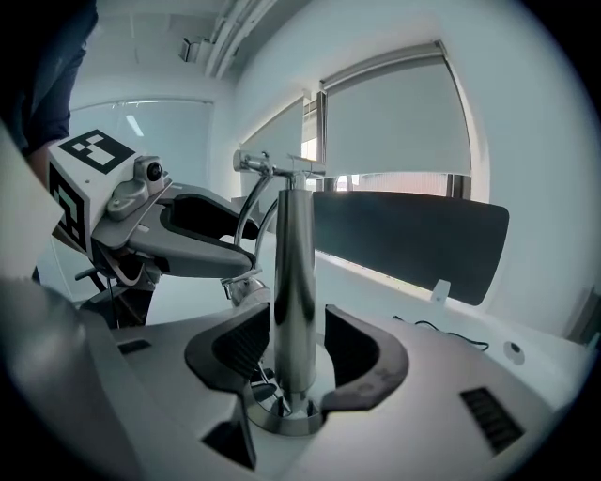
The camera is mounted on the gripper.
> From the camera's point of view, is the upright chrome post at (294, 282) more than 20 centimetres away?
No.
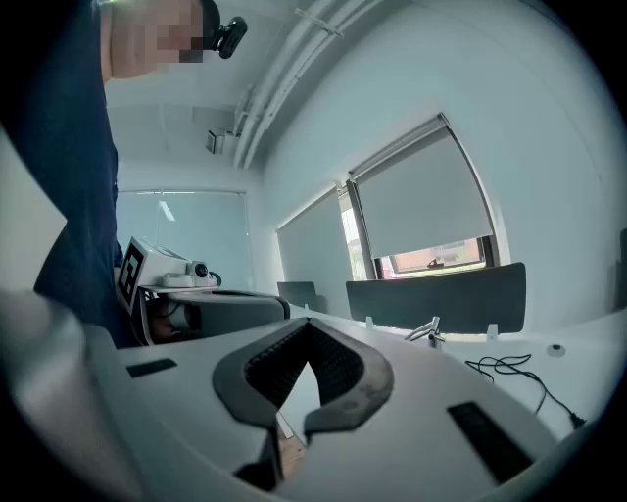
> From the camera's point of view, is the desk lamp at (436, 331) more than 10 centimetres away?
Yes.
